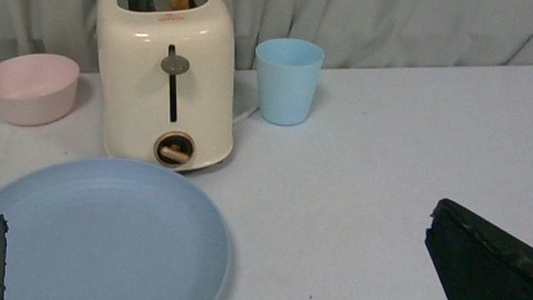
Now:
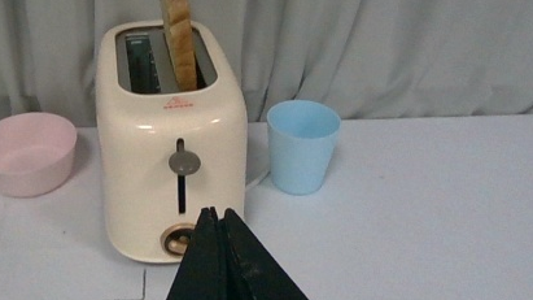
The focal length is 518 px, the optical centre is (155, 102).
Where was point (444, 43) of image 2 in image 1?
out of view
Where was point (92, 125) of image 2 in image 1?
[94, 67]
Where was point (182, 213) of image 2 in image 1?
[173, 121]
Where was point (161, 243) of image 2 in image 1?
[154, 150]
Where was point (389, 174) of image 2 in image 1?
[372, 111]
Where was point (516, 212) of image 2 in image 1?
[489, 140]
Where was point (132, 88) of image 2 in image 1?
[130, 9]
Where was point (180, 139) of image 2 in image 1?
[172, 45]
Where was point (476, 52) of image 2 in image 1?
[455, 0]
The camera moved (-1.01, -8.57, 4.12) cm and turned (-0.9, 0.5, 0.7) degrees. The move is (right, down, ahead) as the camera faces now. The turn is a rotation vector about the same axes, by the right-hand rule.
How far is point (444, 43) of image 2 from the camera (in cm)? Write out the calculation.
In image 1: out of view, so can't triangulate
Depth by eye ≈ 60.8 cm
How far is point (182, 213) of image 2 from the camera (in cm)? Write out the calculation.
In image 1: (173, 121)
Lens distortion: small
Without the rotation = (173, 121) rotated by (0.9, -0.5, -0.7) degrees = (169, 113)
Shift in y = 113 - 213 = -100 px
Pixels from centre = 113 - 102 = 11 px
Depth = (focal length * move down - pixels from centre * move ahead) / shift = (518 * (-8.57) - 11 * 4.12) / (-100) = (-4439.26 - 45.32) / (-100) = -4484.58 / (-100) = 44.8 cm
